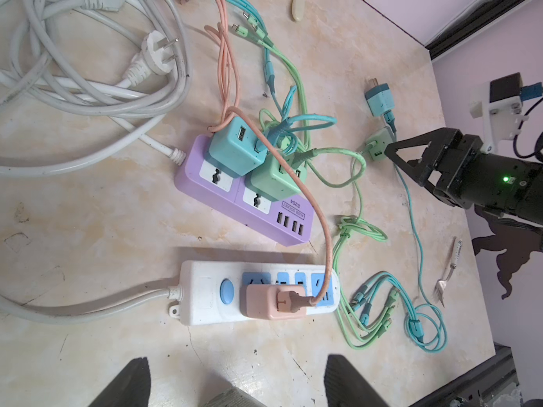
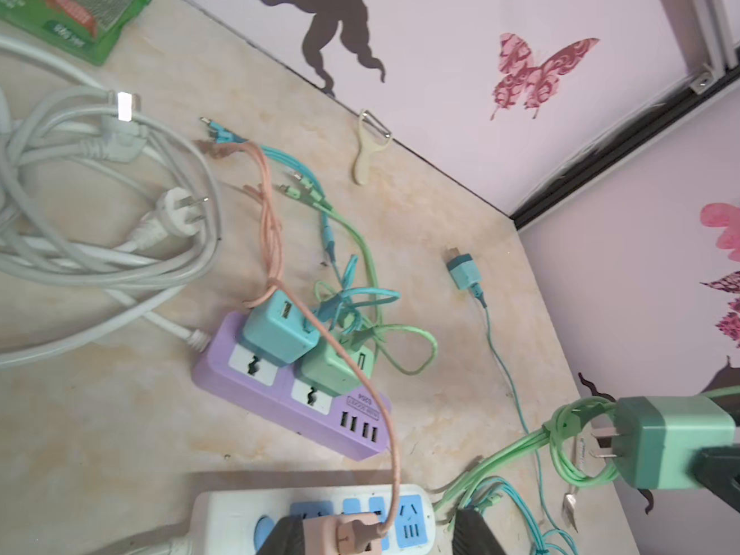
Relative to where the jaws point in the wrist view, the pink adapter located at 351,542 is 3.8 inches down.
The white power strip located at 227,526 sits 6.3 inches from the gripper's fingertips.
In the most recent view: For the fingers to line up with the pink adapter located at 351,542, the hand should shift 0.4 inches left.
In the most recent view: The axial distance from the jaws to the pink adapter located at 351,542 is 2.6 inches.
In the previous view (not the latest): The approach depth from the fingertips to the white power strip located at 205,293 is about 4.5 inches.
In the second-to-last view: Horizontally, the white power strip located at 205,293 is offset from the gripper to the left.
